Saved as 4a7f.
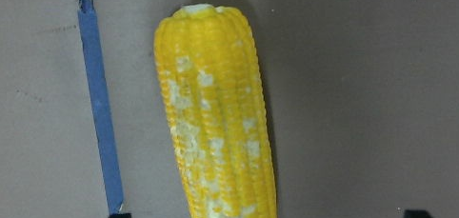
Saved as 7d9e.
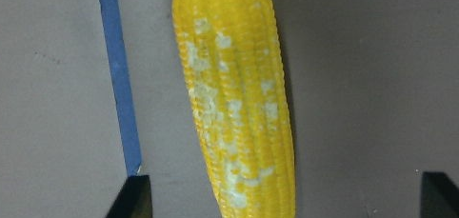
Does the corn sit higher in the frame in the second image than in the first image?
yes
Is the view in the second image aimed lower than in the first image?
yes
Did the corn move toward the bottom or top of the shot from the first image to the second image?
top
